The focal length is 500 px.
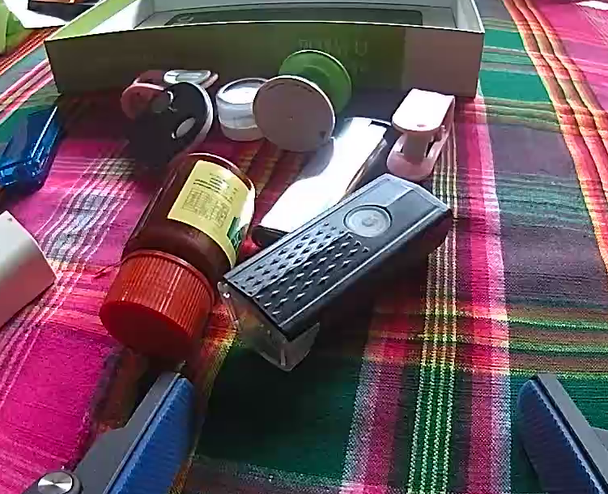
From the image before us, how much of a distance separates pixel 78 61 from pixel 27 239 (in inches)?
5.91

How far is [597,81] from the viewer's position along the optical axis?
24.4 centimetres

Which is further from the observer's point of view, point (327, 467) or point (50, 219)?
point (50, 219)

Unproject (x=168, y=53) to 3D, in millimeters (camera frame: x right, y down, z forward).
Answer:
(-72, -100, 238)

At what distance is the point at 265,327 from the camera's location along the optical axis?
0.118 metres

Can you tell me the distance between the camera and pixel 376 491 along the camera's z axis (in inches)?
4.02

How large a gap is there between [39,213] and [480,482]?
0.187 metres

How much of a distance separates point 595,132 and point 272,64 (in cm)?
16.1

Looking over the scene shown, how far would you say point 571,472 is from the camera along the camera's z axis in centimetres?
7.6

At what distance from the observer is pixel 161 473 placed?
9.2cm

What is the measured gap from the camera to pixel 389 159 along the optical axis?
181 millimetres

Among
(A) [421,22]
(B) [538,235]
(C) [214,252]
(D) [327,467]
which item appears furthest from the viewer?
(A) [421,22]

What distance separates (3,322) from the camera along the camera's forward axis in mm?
143

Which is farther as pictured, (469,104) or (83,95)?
(83,95)

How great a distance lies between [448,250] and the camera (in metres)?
0.155

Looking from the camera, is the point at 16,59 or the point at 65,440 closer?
the point at 65,440

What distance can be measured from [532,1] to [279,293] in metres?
0.387

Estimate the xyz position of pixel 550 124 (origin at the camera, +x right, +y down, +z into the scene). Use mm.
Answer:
(114, -58, 209)

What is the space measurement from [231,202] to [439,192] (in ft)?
0.261

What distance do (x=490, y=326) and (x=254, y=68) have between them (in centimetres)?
17.3

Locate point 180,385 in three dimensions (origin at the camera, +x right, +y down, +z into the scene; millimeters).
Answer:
(-28, 31, 108)

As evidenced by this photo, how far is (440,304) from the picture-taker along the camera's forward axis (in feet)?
0.462

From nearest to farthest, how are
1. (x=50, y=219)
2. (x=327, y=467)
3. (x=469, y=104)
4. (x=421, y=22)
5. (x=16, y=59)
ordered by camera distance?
(x=327, y=467) < (x=50, y=219) < (x=469, y=104) < (x=421, y=22) < (x=16, y=59)
